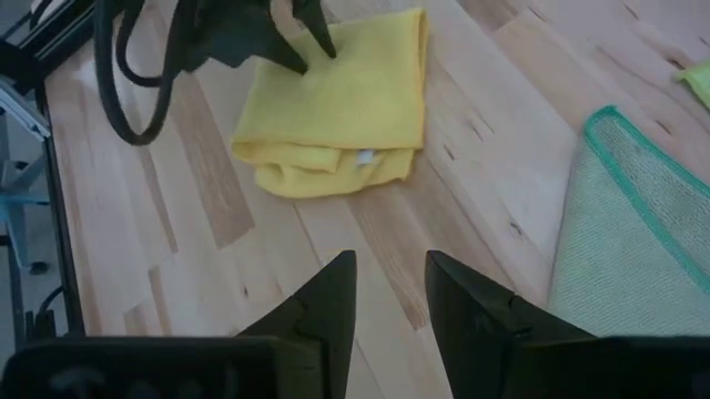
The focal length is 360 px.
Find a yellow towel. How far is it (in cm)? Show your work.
Location: (344, 110)
Edge pixels: (236, 128), (422, 93)
Span in pixels = √((422 - 236)² + (128 - 93)²) = 189 px
Actual span ≈ 17.6 cm
Distance = focal length × actual span / span in pixels = 360 × 17.6 / 189 = 33.5 cm
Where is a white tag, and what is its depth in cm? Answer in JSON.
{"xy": [366, 154], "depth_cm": 30.5}
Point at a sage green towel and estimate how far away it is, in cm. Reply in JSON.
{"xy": [632, 262], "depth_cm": 23.0}
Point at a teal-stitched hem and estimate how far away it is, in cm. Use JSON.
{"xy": [607, 112], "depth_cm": 25.4}
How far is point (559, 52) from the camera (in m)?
0.279
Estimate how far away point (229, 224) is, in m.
0.348
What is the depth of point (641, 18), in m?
0.264
